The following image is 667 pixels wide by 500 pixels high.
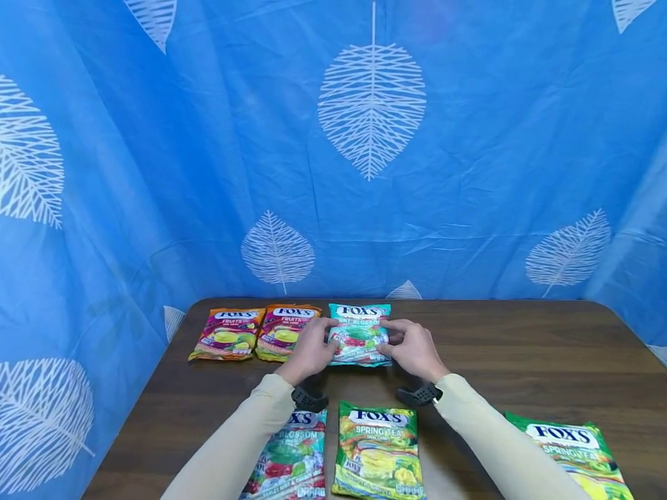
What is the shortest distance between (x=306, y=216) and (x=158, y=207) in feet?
0.969

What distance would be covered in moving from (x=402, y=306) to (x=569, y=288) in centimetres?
38.2

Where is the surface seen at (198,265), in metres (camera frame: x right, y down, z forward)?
(-0.316, 0.039, 0.749)

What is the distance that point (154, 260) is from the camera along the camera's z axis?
0.671 meters

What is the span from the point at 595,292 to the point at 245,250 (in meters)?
0.803

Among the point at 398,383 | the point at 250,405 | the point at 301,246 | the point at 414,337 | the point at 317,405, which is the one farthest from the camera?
the point at 301,246

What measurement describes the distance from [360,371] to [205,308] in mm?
409

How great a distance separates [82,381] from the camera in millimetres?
479

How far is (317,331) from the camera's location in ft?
1.912

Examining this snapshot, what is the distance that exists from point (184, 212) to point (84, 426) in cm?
42.7

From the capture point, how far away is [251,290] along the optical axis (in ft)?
2.686

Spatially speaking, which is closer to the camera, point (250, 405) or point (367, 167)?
point (250, 405)

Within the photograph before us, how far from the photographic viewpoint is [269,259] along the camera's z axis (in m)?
0.730

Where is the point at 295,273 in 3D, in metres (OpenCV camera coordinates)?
(-0.089, 0.062, 0.763)

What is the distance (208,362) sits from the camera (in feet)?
2.163

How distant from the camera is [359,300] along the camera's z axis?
840 millimetres

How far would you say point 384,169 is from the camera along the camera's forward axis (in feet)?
1.897

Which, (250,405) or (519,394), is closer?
(250,405)

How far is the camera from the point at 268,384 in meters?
0.488

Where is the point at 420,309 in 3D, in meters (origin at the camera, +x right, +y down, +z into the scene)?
(0.209, 0.159, 0.793)

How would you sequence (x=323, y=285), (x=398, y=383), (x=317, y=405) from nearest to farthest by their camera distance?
1. (x=317, y=405)
2. (x=398, y=383)
3. (x=323, y=285)

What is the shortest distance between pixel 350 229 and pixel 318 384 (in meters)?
0.345

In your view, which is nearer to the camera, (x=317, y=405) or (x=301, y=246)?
(x=317, y=405)
